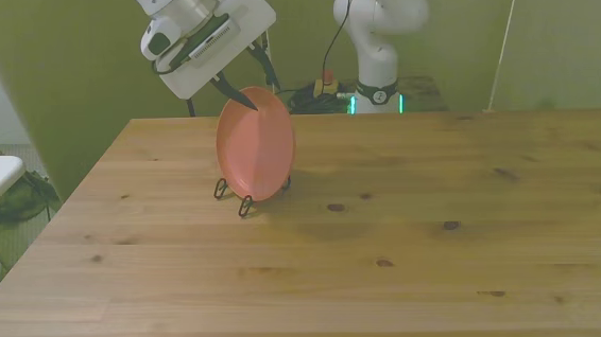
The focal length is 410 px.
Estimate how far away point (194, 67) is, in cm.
62.4
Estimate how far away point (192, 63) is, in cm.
62.0
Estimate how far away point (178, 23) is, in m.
0.565
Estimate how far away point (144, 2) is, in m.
0.550
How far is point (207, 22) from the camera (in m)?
0.592
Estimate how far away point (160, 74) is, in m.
0.606
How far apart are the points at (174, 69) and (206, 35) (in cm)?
7.0
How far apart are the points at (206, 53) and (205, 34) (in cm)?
2.8
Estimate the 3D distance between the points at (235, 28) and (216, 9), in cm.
3.9
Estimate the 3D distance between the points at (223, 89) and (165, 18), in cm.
14.5
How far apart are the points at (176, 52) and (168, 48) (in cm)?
1.6
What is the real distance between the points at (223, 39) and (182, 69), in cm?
7.6
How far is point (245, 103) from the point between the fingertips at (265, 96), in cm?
3.9
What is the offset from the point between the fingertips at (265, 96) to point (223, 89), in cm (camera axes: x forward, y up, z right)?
-4.6, 0.7, -6.3
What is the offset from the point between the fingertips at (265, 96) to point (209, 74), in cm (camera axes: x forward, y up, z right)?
-7.3, 2.6, -7.8
